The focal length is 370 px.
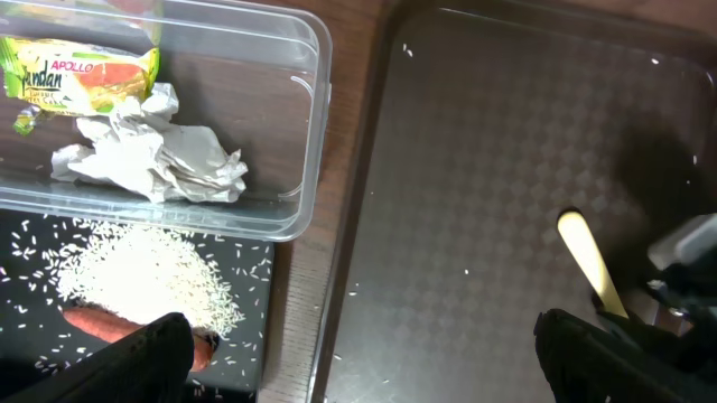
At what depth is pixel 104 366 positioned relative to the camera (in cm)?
6.6

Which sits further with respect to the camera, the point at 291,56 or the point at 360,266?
the point at 360,266

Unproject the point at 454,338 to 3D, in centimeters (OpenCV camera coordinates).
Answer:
(8.2, 12.0, 32.0)

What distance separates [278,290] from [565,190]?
0.261m

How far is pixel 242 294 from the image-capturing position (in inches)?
12.38

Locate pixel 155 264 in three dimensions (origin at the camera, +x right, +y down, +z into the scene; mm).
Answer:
(-178, 54, 312)

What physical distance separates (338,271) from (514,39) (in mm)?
243

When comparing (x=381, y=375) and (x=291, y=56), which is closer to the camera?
(x=291, y=56)

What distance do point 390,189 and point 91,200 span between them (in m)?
0.229

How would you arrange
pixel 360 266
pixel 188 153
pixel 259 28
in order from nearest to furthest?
pixel 259 28, pixel 188 153, pixel 360 266

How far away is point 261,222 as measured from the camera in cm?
27.9

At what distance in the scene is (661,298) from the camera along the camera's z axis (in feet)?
0.990

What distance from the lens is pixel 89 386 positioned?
0.201ft

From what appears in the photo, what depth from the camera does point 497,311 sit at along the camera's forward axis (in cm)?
31.7

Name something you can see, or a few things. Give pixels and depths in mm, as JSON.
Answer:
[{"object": "sausage", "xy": [113, 326], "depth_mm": 310}, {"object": "snack wrapper", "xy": [84, 78], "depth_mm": 278}]

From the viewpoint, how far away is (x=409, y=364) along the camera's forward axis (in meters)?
0.322

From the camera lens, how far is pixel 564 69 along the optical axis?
29.9cm

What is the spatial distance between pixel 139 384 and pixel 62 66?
0.310 m
